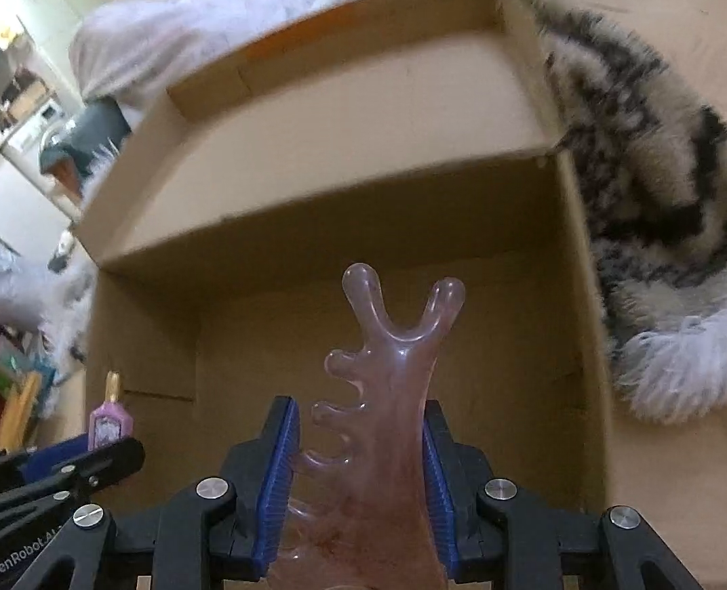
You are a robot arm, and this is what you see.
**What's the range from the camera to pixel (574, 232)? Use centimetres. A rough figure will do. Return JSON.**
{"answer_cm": 14}

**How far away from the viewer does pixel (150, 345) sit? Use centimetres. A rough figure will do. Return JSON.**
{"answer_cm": 27}

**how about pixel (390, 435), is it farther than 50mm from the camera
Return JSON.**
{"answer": true}

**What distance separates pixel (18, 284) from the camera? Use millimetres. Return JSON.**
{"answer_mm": 1385}

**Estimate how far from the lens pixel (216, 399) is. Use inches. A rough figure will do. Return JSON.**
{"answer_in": 12}

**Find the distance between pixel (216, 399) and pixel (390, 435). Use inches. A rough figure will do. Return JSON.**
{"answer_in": 9}

